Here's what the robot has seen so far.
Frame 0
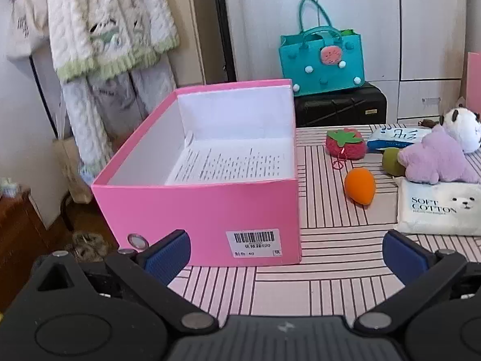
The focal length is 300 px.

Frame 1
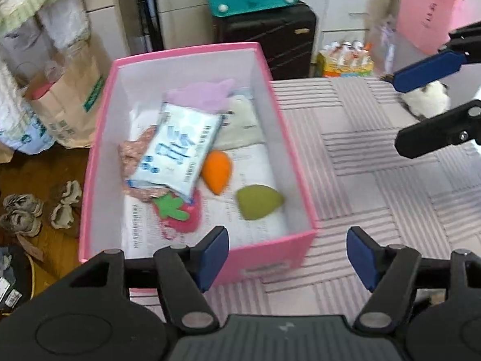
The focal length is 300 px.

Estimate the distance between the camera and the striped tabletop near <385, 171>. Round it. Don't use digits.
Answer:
Forty-one centimetres
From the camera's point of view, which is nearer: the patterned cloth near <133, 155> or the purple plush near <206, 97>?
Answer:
The patterned cloth
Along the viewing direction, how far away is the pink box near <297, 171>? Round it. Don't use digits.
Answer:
Twenty-seven centimetres
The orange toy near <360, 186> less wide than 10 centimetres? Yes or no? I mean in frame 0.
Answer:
Yes
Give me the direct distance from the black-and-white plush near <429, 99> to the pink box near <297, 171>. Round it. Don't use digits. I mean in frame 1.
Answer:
Thirty centimetres
